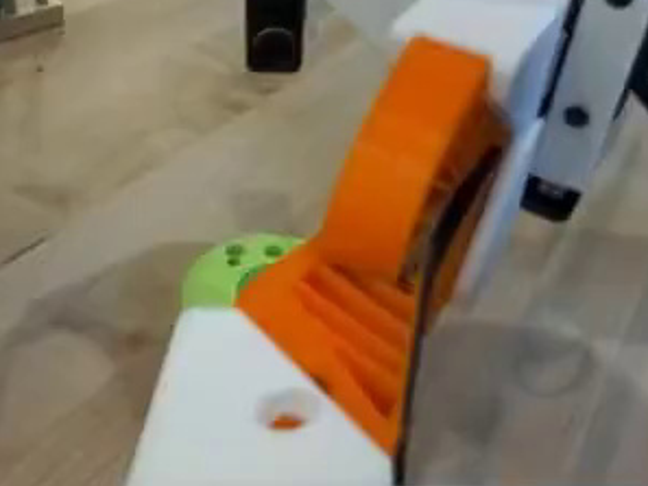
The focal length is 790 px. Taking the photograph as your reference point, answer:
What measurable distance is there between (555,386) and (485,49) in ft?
0.80

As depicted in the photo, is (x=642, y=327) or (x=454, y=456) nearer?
(x=454, y=456)

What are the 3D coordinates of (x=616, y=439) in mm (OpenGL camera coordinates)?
(135, -91, -361)

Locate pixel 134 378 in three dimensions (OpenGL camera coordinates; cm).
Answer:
(-8.2, -5.9, -35.9)

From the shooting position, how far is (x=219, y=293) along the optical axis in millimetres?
378

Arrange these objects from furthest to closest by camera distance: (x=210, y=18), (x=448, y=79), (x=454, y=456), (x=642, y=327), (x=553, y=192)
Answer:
(x=210, y=18), (x=642, y=327), (x=454, y=456), (x=553, y=192), (x=448, y=79)

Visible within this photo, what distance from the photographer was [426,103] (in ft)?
0.53

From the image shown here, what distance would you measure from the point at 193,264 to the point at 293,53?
113 mm

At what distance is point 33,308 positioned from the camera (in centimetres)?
38.5

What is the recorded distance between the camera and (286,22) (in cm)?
36.1

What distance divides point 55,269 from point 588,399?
26.9 centimetres

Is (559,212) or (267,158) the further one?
(267,158)

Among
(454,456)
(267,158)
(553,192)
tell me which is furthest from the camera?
(267,158)

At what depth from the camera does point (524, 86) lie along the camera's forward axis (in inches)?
7.78

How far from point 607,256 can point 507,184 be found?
27.4 cm

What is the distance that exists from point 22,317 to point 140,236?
77mm

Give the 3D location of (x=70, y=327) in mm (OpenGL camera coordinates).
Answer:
(-115, -39, -378)

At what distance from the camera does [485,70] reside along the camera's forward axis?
0.17 metres

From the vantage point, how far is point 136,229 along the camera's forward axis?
43.8cm

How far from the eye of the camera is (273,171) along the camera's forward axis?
49.6cm

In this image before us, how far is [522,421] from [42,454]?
0.20 meters

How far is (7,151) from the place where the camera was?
0.48 metres

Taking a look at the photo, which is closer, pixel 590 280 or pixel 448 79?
pixel 448 79
